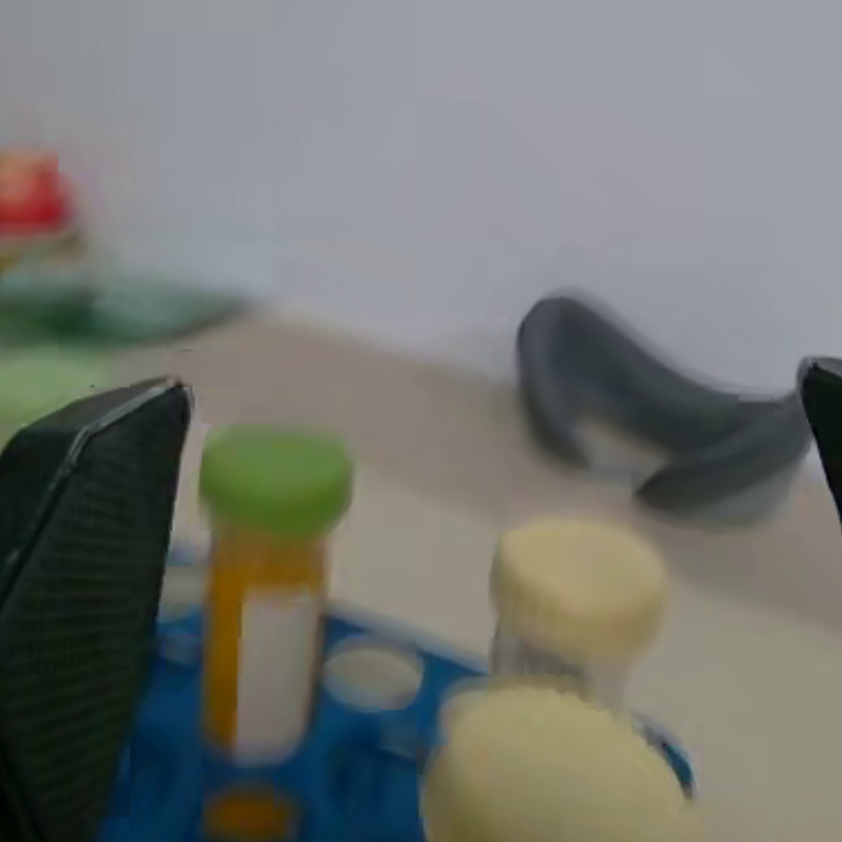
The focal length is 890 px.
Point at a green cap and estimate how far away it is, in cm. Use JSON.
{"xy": [274, 480], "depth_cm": 18.6}
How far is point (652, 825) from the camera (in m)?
0.11
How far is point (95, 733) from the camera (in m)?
0.07
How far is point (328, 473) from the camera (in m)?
0.19
